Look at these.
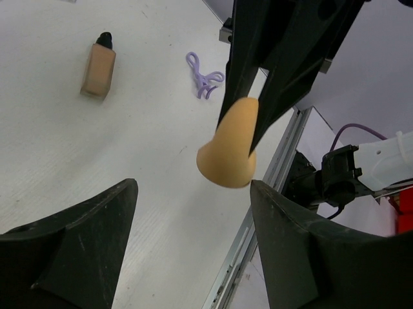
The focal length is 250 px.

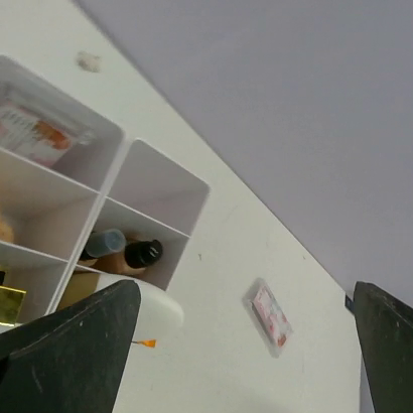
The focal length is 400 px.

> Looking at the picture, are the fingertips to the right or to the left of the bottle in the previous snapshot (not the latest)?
right
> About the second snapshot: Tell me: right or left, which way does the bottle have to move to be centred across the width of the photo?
right
